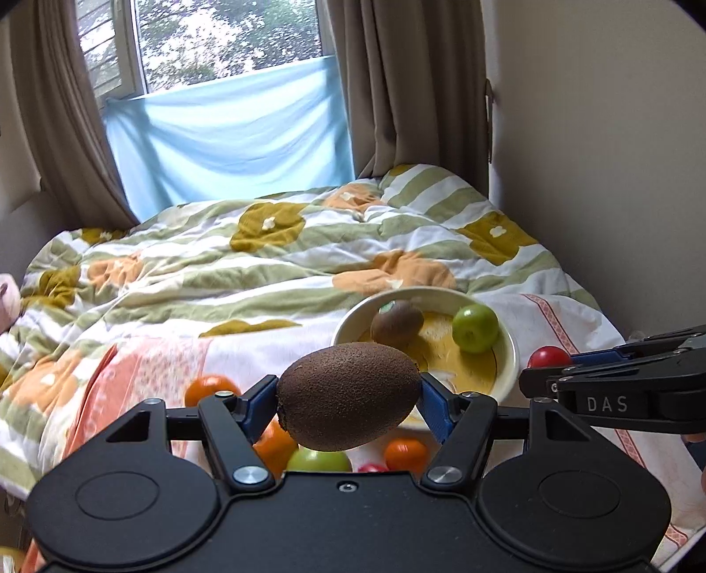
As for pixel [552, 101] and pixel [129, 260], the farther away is pixel [129, 260].
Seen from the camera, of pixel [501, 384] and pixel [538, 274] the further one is pixel [538, 274].
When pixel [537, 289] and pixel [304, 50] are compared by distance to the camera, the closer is pixel [537, 289].
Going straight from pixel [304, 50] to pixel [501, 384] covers 1.536 m.
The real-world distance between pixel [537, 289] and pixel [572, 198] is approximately 0.477 m.
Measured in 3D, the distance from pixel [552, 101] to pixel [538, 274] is 0.654 m.
